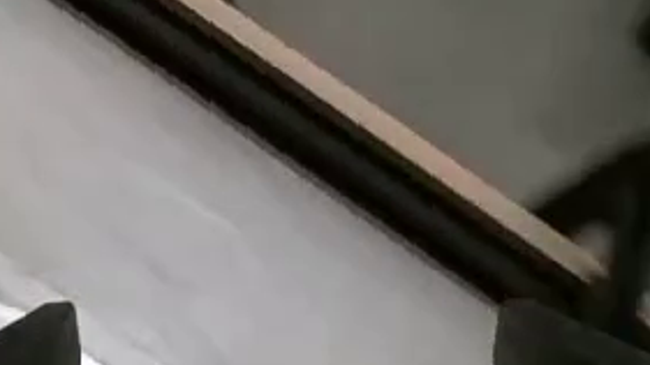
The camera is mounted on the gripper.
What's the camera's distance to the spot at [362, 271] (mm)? Approximately 302 mm.
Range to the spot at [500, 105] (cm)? Approximately 143.5 cm.
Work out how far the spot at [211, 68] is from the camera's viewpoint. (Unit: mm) Approximately 307 mm.
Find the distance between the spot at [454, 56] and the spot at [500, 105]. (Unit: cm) Approximately 12.4 cm.
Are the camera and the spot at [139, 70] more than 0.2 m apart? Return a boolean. True
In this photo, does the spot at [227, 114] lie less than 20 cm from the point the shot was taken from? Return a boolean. False
